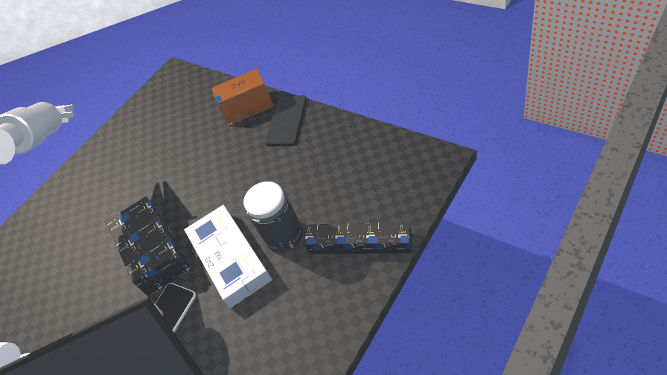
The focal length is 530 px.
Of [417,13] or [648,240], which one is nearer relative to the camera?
[648,240]

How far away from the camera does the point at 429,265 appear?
5.689 ft

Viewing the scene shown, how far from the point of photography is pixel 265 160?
1169 millimetres

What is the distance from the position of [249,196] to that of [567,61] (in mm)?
1248

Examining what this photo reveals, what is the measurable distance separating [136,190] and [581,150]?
1479 mm

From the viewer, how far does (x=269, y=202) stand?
926 millimetres

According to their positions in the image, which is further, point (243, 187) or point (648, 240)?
point (648, 240)

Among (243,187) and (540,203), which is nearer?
(243,187)

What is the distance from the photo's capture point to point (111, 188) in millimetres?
1221

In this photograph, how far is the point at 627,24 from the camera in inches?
59.10

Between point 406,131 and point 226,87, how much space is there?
426 mm

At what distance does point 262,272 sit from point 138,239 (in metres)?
0.263

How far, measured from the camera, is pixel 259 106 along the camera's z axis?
1248 millimetres

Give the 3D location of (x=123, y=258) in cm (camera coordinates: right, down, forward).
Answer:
(-39.6, 13.4, 101.0)

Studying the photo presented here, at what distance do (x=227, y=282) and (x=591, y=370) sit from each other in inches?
41.98

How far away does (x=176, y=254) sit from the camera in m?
0.991

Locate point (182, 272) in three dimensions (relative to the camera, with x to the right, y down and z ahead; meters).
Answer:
(-0.293, 0.165, 1.031)

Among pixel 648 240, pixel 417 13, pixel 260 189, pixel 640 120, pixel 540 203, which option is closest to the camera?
pixel 640 120

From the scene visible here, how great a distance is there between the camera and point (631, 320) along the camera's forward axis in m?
1.502

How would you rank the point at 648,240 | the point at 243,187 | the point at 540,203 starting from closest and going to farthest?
1. the point at 243,187
2. the point at 648,240
3. the point at 540,203

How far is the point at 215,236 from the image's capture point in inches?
40.46

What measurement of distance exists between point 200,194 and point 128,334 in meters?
0.402

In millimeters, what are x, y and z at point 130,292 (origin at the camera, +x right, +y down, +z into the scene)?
(-395, 205, 1039)
